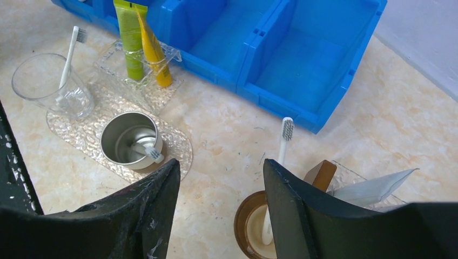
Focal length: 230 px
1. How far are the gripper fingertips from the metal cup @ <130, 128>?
25.4 centimeters
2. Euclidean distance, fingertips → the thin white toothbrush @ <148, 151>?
18.2 centimeters
